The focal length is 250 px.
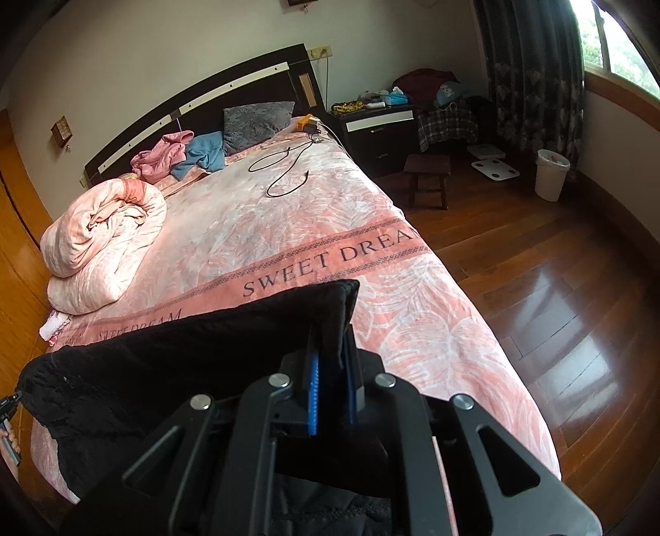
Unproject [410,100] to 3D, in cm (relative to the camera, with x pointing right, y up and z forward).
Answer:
(51.2, 109.5, 131.0)

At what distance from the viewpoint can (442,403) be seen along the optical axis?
67mm

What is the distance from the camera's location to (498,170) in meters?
1.366

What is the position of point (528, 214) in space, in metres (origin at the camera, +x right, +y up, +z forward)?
(1.086, 0.308, 1.058)

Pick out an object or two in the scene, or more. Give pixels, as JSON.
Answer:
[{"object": "black cable", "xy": [284, 173]}, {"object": "pants", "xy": [185, 358]}]

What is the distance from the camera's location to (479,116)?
1.491 meters

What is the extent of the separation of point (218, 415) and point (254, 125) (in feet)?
5.015

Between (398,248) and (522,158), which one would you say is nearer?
(398,248)

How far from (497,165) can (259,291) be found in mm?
1815

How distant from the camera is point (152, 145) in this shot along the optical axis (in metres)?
1.302

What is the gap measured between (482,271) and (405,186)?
30.18 inches

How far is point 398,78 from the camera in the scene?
55.20 inches

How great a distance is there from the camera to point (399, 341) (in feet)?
1.155

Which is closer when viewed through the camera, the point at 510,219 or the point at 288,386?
the point at 288,386

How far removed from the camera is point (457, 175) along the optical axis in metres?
1.425

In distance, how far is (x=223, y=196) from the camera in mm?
902

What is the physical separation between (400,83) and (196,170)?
1421 millimetres

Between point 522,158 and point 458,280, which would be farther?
point 522,158
